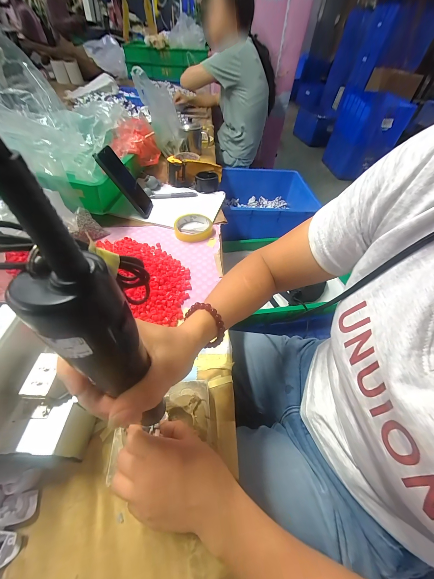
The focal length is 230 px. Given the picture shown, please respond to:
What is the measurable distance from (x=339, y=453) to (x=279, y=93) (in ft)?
7.76

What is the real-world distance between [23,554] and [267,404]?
14.29 inches

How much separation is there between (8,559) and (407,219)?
482 mm

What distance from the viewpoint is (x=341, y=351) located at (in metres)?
0.24

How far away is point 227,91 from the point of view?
4.425 ft

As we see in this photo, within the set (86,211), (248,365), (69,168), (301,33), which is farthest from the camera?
(301,33)

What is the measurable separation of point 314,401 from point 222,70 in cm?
198.4

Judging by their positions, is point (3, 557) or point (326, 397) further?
point (326, 397)

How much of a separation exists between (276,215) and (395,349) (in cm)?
96.5

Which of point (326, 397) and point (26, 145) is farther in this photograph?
point (26, 145)

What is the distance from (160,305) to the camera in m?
0.40

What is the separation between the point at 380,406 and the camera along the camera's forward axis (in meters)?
0.19

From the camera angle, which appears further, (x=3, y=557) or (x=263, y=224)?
(x=263, y=224)

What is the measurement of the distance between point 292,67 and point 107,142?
1.91 metres

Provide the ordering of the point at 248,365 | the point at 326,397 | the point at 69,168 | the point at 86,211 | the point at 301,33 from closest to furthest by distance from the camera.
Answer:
the point at 326,397 < the point at 248,365 < the point at 86,211 < the point at 69,168 < the point at 301,33

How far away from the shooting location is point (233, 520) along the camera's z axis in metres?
0.18

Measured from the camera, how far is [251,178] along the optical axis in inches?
53.29

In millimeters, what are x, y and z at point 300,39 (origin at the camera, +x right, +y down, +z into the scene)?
(655, -1961, 1769)

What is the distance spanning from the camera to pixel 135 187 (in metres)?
0.62

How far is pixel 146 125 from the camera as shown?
2.920ft

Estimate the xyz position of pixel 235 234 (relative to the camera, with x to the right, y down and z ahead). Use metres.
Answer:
(0.084, -0.252, 1.028)

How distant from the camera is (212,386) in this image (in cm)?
33.5

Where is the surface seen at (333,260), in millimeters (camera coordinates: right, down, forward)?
(133, -33, 257)
